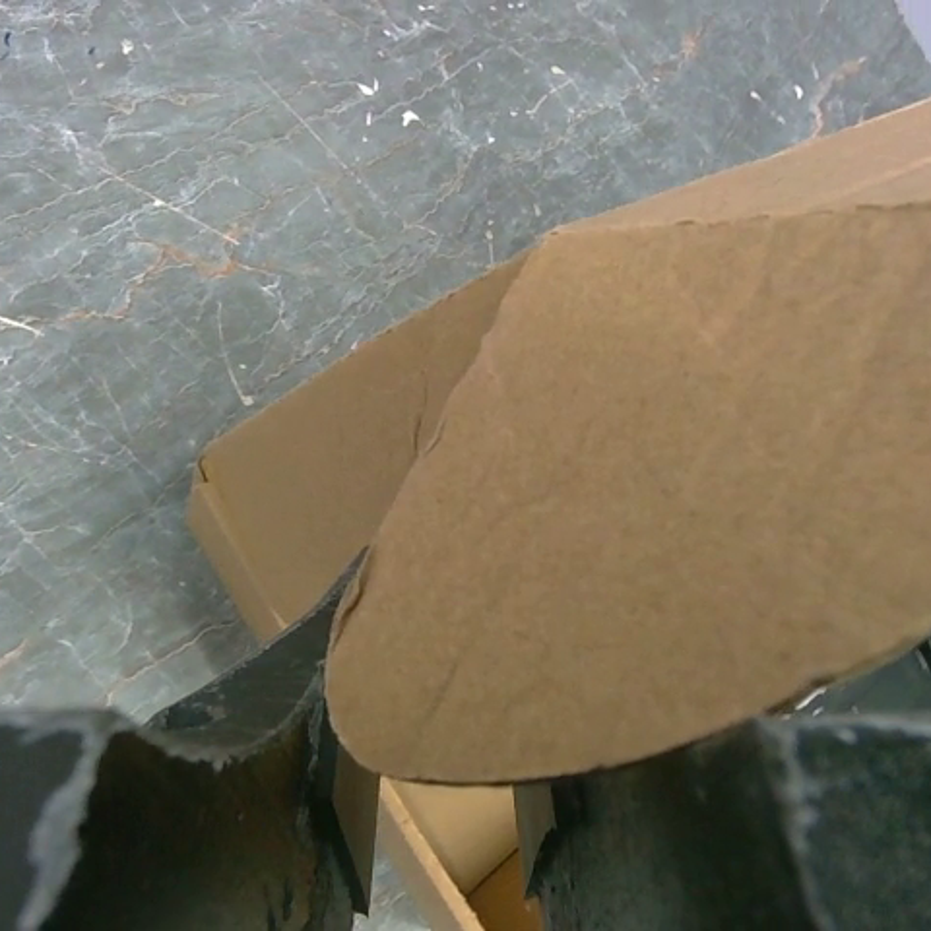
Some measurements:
Suppose the picture is rotated 270 degrees counterclockwise. Is the box seen at (295, 485) then in the top or bottom half? top
Which image direction, right or left, takes a centred tool away from the cardboard seen at (739, 447)? left
Does dragging the box seen at (295, 485) rightward take it away from the middle of the image? no
